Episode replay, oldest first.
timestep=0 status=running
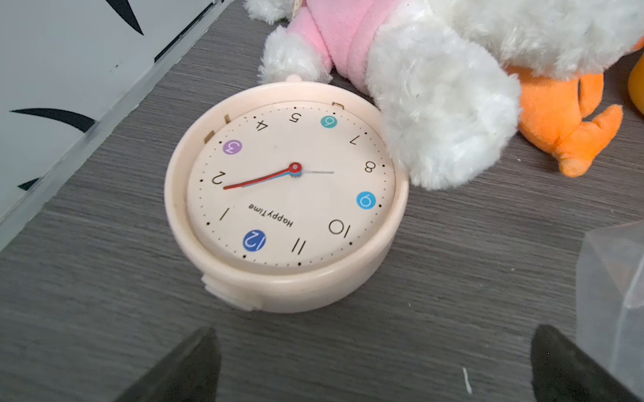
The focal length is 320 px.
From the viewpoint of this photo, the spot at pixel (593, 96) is 7.6 inches away.
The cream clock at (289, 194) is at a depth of 6.6 inches.
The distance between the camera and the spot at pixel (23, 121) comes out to 10.6 inches.
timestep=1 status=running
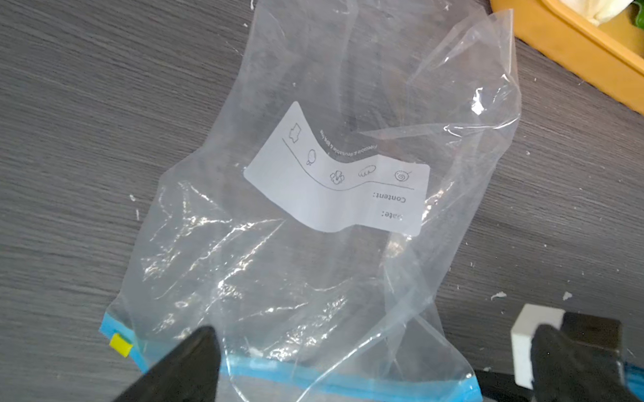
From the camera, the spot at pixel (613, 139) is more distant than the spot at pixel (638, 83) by 1.9 inches.
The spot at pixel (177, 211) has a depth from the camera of 9.5 inches.
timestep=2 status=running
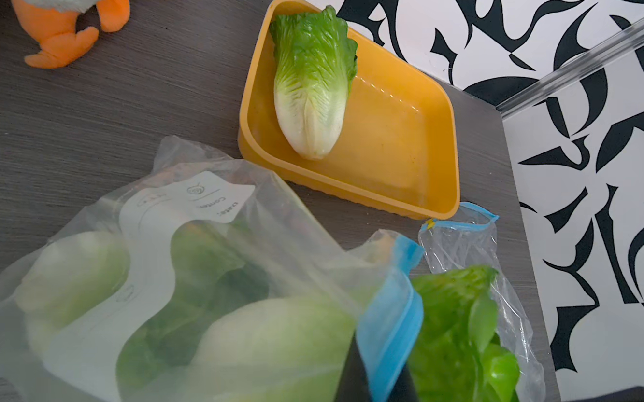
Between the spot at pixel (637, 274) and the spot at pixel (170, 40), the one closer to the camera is the spot at pixel (170, 40).
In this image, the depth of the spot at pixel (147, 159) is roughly 14.7 inches.
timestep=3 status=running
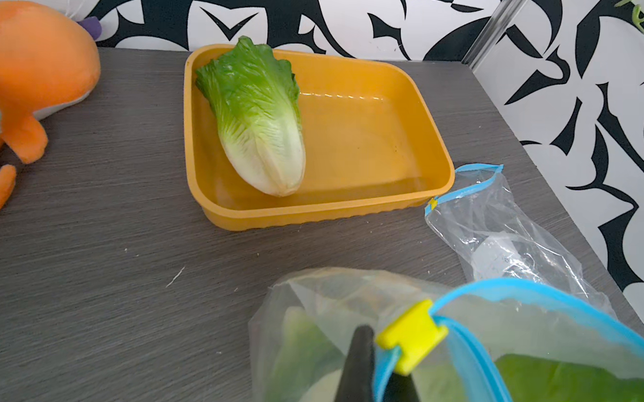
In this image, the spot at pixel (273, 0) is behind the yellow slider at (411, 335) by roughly 16.7 inches.
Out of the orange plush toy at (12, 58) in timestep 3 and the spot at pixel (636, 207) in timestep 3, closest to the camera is the orange plush toy at (12, 58) in timestep 3.
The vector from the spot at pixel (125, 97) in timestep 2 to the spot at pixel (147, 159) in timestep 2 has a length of 2.8 inches.
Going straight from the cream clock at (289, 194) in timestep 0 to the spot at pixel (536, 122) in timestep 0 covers 6.3 inches.
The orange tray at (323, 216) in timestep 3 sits 16.3 inches from the camera.
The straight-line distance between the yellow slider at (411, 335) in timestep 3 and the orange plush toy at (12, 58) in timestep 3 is 16.9 inches.
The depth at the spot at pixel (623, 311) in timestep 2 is 21.9 inches.
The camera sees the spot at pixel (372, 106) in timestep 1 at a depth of 10.1 inches.
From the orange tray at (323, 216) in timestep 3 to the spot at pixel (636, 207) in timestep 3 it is 23.1 inches.
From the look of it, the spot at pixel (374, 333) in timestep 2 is 3.2 inches from the camera.
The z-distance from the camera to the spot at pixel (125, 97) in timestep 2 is 14.9 inches.
